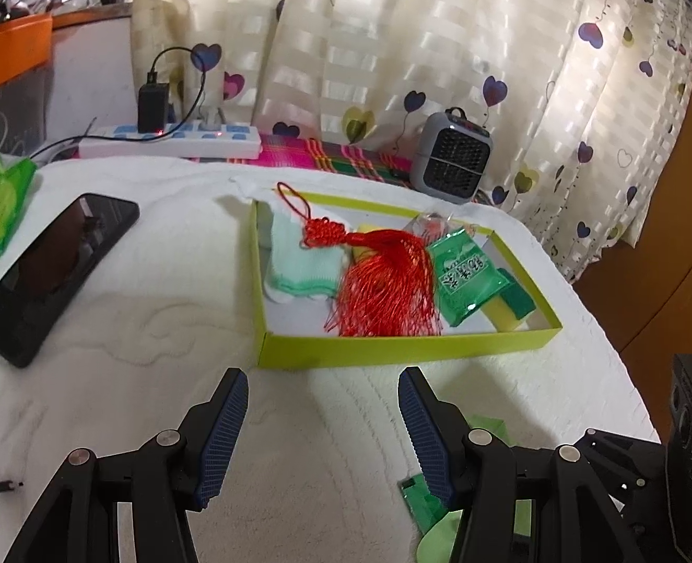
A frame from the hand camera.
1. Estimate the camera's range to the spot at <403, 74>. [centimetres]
Looks like 44.1 centimetres.
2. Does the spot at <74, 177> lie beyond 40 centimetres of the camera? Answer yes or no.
No.
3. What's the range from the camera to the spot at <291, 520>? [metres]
The depth is 0.124 metres.
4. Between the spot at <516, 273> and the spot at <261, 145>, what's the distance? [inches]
It's about 15.5 inches.
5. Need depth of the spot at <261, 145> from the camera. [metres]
0.449 metres from the camera.
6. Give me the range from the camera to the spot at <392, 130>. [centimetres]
It's about 52.7 centimetres away.
